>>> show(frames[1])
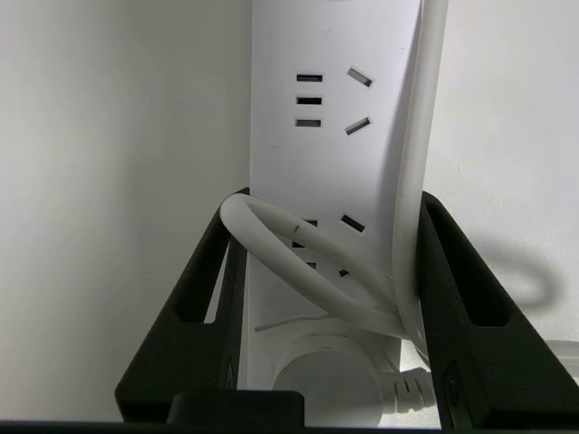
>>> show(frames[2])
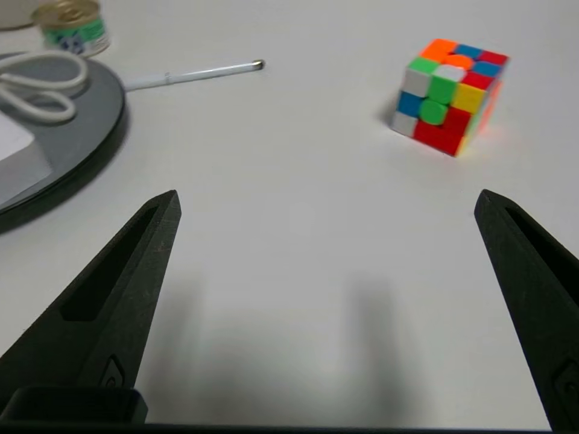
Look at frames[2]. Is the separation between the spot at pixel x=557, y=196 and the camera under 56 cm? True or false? true
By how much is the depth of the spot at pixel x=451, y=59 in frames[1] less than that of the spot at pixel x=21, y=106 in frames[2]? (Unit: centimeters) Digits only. 13.0
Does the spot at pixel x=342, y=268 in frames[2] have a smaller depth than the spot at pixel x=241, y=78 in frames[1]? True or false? false
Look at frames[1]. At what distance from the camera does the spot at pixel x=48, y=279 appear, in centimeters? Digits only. 16.5
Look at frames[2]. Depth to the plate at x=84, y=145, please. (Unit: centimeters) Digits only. 28.7
